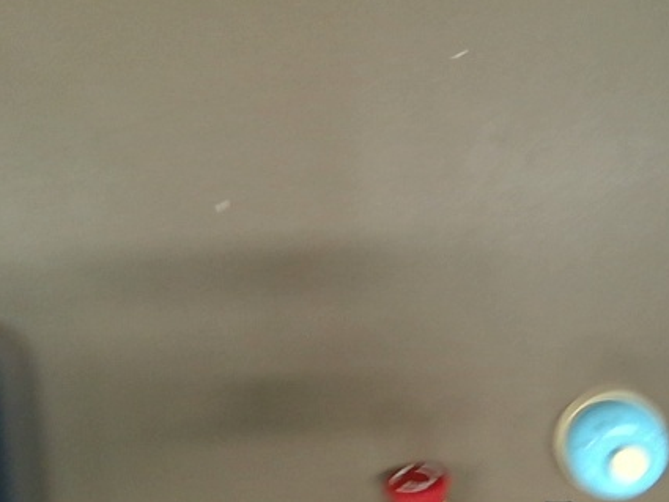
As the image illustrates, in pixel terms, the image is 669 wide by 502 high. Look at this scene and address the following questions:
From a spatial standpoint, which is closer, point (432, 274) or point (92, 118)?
point (432, 274)

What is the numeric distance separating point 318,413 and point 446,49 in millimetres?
233

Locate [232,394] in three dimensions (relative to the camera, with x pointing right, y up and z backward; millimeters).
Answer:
(-64, -91, -388)

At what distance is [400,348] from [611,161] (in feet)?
0.55

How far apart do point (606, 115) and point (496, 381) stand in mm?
172

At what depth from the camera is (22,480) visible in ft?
1.35

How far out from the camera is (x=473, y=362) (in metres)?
0.37

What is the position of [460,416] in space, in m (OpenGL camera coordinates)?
(0.079, -0.103, -0.369)

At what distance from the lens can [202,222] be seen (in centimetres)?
38.5

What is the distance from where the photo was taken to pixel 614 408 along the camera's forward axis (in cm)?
33.6

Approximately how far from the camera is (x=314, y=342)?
1.244 feet

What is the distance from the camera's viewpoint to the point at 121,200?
1.284 feet

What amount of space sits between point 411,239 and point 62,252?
217 mm

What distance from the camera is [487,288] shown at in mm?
362

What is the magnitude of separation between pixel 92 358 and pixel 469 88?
0.29 meters

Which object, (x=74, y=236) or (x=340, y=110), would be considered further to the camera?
(x=74, y=236)

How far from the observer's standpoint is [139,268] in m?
0.39

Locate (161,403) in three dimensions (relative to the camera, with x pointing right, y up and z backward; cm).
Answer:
(-10.9, -9.8, -39.5)

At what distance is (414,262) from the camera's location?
0.37m

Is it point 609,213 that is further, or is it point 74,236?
point 74,236

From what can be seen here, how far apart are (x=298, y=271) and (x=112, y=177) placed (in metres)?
0.13
